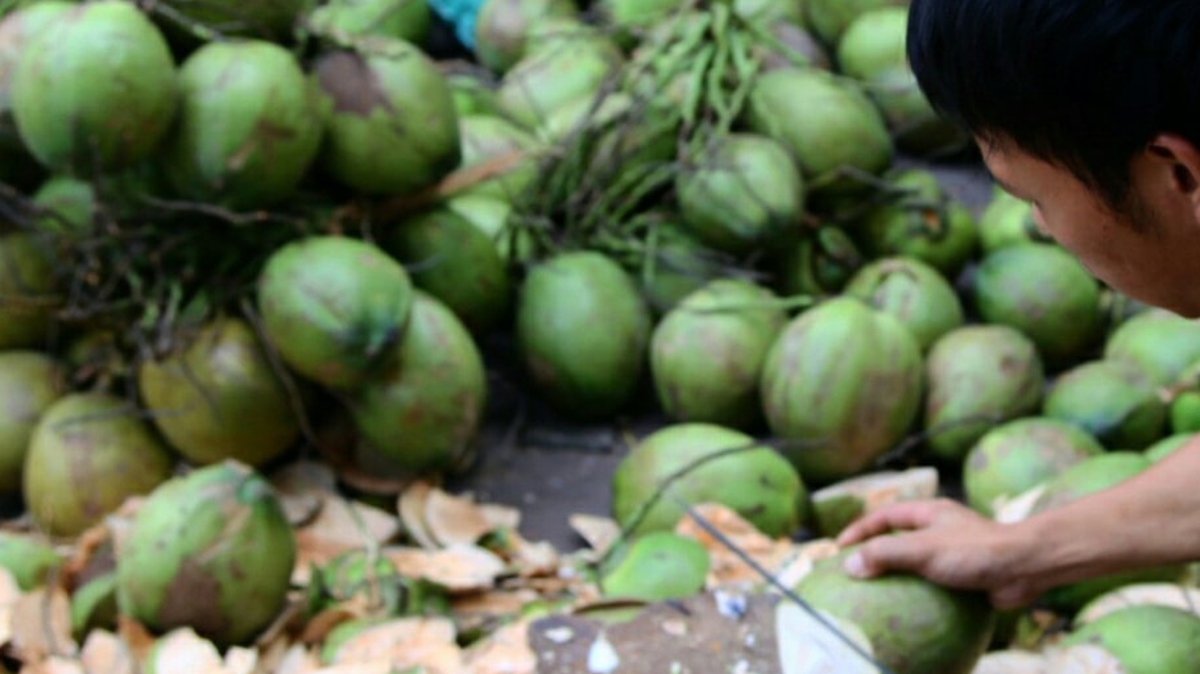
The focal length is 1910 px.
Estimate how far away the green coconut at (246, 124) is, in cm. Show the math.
Edges: (246, 40), (246, 209)
True size ≈ 23.8 cm
Size in the image = 209 − 40 = 169 px
Depth = focal length × true size ÷ size in the image = 1910 × 23.8 ÷ 169 = 269.0 cm
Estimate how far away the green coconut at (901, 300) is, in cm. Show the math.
Edges: (866, 264), (956, 328)
True size ≈ 18.0 cm
Size in the image = √((956 − 866)² + (328 − 264)²) = 110 px
Depth = focal length × true size ÷ size in the image = 1910 × 18.0 ÷ 110 = 312.5 cm
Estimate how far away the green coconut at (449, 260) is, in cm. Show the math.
Edges: (394, 227), (507, 313)
True size ≈ 23.0 cm
Size in the image = √((507 − 394)² + (313 − 227)²) = 142 px
Depth = focal length × true size ÷ size in the image = 1910 × 23.0 ÷ 142 = 309.4 cm
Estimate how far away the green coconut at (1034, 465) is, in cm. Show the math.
Edges: (965, 499), (1084, 431)
True size ≈ 19.4 cm
Size in the image = √((1084 − 965)² + (499 − 431)²) = 137 px
Depth = focal length × true size ÷ size in the image = 1910 × 19.4 ÷ 137 = 270.5 cm
